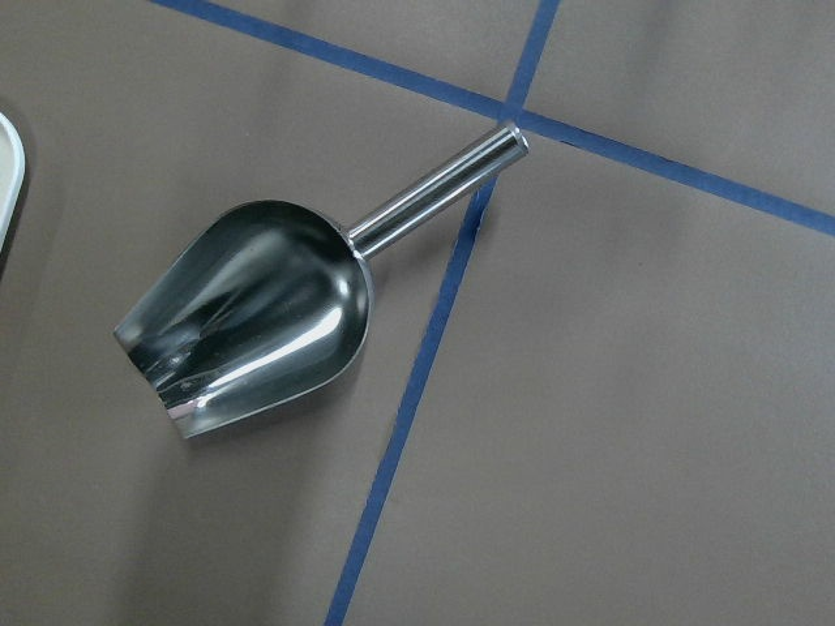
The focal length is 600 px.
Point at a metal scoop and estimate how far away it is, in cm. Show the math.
Location: (253, 320)
Edges: (151, 383), (519, 132)
Apparent size = sqrt((519 - 151)**2 + (383 - 132)**2) = 445 px
True size ~ 22.8 cm
Distance from the camera = focal length * true size / apparent size = 600 * 22.8 / 445 = 30.7 cm
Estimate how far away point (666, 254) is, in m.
0.331
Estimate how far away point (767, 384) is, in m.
0.336
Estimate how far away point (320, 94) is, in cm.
32.8
